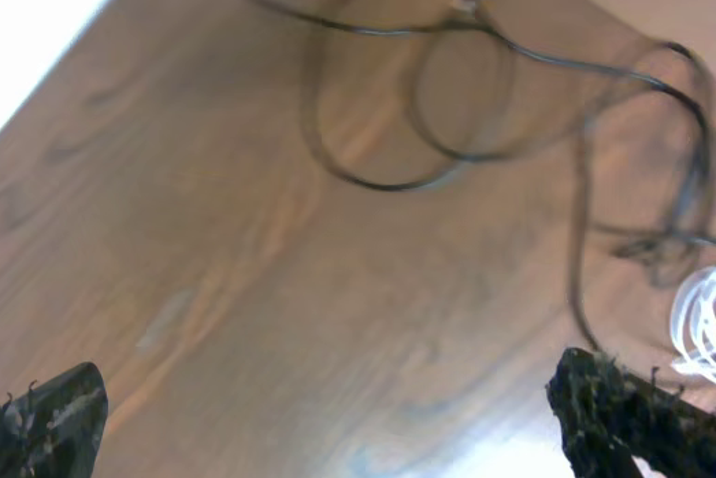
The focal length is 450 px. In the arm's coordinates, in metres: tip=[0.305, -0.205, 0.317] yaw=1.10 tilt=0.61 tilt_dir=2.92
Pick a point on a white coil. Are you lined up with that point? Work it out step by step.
White coil: at (709, 360)
Spot straight below the gripper: (377, 335)
Offset right in the picture ≈ 0.273 m
Offset up in the picture ≈ -0.017 m
Picture right, in the arm's axes = (cos(yaw), sin(yaw)) = (cos(1.10), sin(1.10)) = (0.454, 0.891)
Picture up, in the arm's axes = (-sin(yaw), cos(yaw)) = (-0.891, 0.454)
Move = offset right × picture right + offset up × picture up = 0.273 × (0.454, 0.891) + (-0.017) × (-0.891, 0.454) = (0.139, 0.236) m
Goal = tip + move = (0.305, -0.205) + (0.139, 0.236) = (0.444, 0.031) m
Distance to move = √(0.139² + 0.236²) = 0.274 m
Lined up (within 0.02 m)? 0.274 ≥ 0.02, so no
